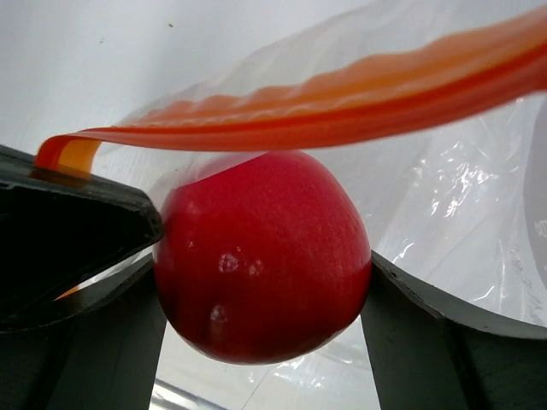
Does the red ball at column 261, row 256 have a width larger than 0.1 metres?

No

